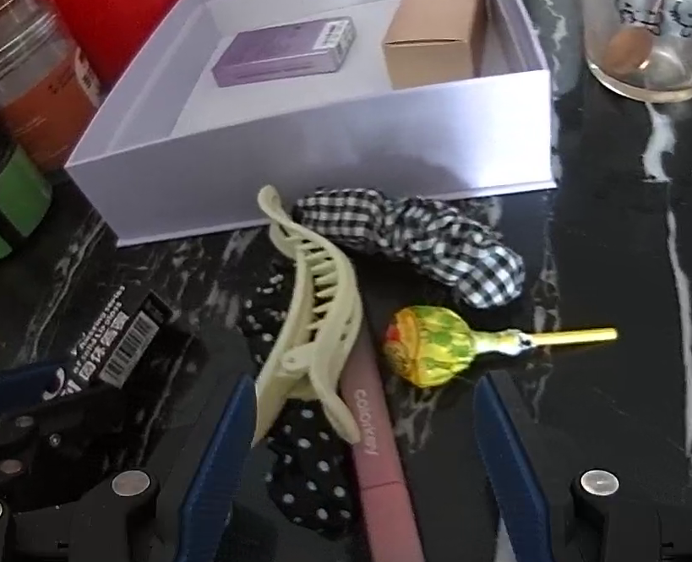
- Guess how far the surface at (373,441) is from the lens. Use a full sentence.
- The surface at (373,441) lies at roughly 15.4 cm from the camera.
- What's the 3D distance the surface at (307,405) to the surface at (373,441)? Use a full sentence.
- The actual distance between the surface at (307,405) and the surface at (373,441) is close to 2.4 cm.
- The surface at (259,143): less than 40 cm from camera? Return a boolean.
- True
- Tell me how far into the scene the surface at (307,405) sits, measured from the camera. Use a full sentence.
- Along the camera's viewing axis, the surface at (307,405) is 16.1 cm out.
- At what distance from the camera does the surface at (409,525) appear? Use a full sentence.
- The camera's distance to the surface at (409,525) comes out to 13.7 cm.
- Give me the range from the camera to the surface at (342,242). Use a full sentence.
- Along the camera's viewing axis, the surface at (342,242) is 20.5 cm out.
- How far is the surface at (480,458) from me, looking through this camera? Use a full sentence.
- In camera coordinates, the surface at (480,458) has a depth of 15.5 cm.
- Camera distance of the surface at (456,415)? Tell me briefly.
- The surface at (456,415) is at a depth of 16.6 cm.
